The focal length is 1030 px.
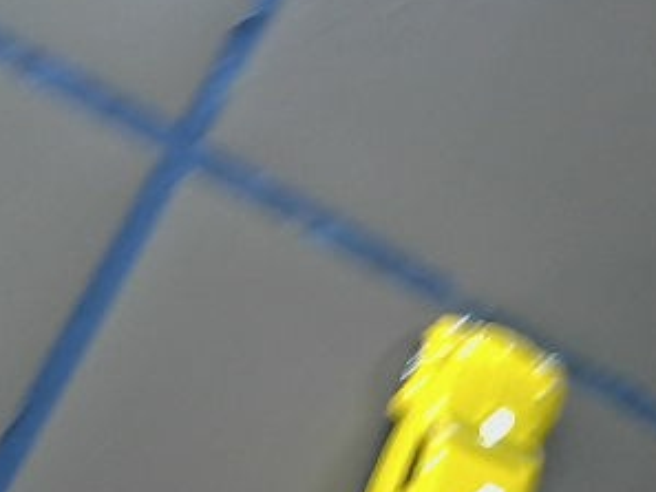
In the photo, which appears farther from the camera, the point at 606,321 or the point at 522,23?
the point at 522,23

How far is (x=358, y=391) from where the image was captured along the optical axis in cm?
32.6

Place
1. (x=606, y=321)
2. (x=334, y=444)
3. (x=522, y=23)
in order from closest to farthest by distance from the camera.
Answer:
(x=334, y=444), (x=606, y=321), (x=522, y=23)

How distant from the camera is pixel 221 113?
13.43 inches

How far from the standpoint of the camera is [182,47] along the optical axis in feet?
1.129

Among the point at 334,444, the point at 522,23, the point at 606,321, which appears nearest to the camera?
the point at 334,444

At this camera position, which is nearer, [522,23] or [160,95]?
[160,95]

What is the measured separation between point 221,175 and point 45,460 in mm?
106

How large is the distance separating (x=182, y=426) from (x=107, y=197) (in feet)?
0.250

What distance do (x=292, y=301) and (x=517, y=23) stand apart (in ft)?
0.436

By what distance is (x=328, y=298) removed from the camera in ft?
1.091

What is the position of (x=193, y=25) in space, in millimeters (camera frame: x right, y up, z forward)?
(-45, 73, 347)

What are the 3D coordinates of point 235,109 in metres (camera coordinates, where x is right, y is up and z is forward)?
(-0.031, 0.045, 0.342)

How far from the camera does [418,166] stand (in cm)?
35.2

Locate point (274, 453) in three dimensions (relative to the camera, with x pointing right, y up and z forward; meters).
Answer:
(-0.016, -0.065, 0.315)

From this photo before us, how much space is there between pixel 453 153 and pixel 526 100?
0.114 ft

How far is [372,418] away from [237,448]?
0.045 m

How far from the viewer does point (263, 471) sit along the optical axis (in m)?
0.313

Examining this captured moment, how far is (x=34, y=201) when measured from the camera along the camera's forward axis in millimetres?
319

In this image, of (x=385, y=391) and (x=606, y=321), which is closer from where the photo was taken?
(x=385, y=391)

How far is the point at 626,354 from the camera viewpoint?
35.1 centimetres

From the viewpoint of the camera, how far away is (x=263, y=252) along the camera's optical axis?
332 mm

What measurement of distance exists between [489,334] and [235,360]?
0.262 ft
